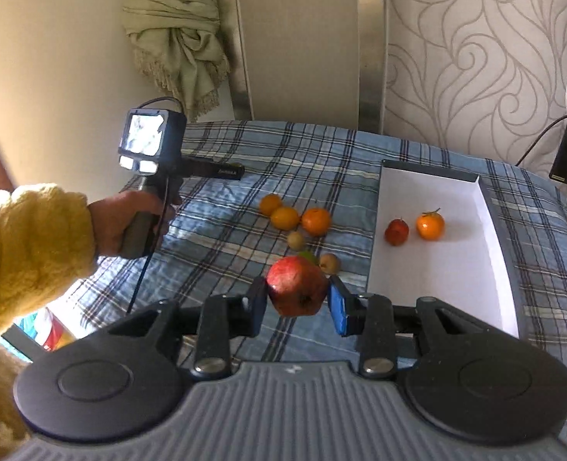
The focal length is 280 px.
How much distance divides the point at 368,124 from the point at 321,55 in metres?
0.192

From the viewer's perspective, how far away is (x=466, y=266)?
0.999 ft

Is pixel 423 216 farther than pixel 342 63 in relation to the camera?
No

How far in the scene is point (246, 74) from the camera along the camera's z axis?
640 millimetres

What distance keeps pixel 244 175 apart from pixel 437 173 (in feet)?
1.084

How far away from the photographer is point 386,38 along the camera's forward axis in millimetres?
466

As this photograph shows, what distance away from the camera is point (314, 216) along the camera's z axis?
366mm

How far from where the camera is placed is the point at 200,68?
584 mm

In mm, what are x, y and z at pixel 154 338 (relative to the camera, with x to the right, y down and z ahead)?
(-33, 28, 65)

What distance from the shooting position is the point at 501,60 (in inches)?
15.97

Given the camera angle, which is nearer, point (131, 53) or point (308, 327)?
point (308, 327)

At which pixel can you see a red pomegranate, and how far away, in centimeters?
(297, 290), 13.2 centimeters

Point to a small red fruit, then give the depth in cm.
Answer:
(397, 231), 33.1 cm

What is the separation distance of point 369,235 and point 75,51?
0.664 m

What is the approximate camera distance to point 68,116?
17.20 inches

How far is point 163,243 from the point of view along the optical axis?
0.390 m

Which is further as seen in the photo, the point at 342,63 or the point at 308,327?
the point at 342,63

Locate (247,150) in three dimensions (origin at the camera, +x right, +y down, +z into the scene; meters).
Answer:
(-0.073, -0.159, 0.557)

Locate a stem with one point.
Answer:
(434,212)

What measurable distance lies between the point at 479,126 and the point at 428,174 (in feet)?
1.003
